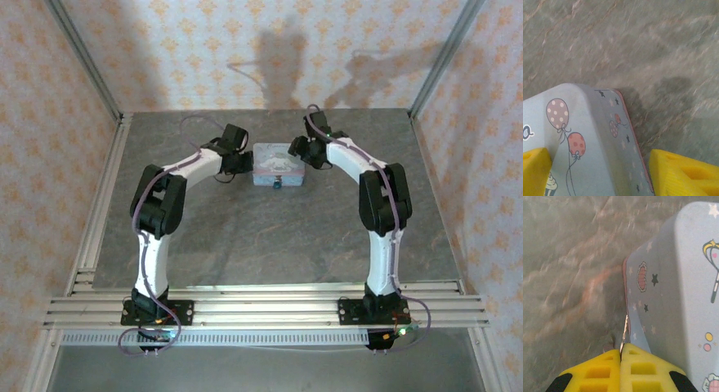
Distance from the end of the fingers to the tin at (x=585, y=123), please. In cm, please. Leave out the unit. 2.5
